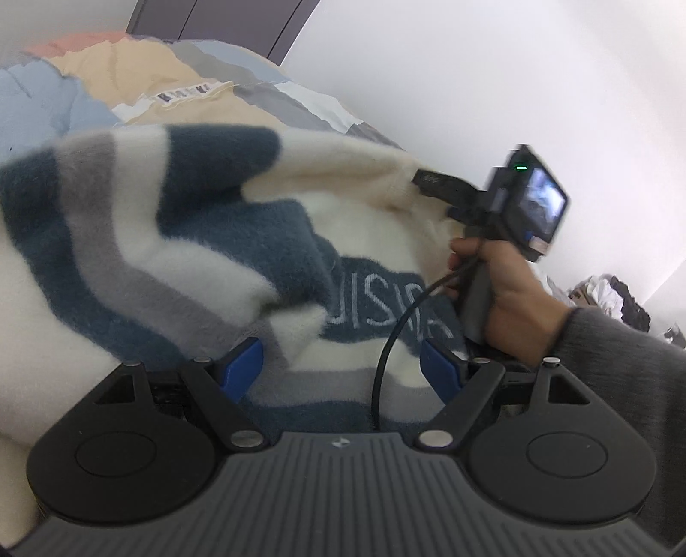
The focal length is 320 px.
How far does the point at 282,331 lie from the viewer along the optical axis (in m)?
0.156

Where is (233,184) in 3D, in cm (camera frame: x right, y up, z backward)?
(-7.7, 5.8, -20.5)

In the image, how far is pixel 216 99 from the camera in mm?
375

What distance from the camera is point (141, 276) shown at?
0.462 feet

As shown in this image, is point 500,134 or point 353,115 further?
point 500,134

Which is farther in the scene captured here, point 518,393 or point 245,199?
point 245,199

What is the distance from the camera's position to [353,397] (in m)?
0.175

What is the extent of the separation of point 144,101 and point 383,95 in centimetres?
99.2

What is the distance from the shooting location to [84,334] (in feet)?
0.319

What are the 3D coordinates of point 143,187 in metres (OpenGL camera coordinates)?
(-0.115, 0.047, -0.152)

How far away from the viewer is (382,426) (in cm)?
17.2

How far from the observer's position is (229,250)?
0.530 feet

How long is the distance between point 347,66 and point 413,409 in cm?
121.1

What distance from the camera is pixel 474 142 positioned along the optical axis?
1.087m

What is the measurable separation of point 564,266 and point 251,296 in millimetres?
1477

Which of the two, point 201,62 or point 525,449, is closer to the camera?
point 525,449

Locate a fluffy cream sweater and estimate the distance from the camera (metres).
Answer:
[179, 240], 0.164 metres

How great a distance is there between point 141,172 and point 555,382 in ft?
0.689
